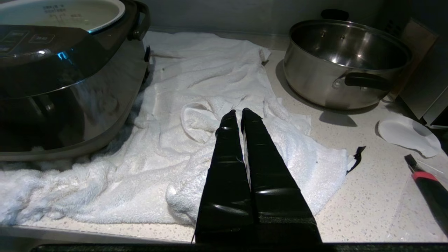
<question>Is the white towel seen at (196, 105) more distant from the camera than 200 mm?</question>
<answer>yes</answer>
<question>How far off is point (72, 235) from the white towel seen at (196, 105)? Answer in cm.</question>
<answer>~28.4 cm</answer>
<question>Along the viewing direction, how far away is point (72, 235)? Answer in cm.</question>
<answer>Around 29.8 cm.</answer>
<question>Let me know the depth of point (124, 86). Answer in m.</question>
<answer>Depth: 0.362 m.</answer>
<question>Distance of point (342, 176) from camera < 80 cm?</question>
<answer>yes</answer>
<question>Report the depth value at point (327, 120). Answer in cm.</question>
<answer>That's 47.2 cm.</answer>
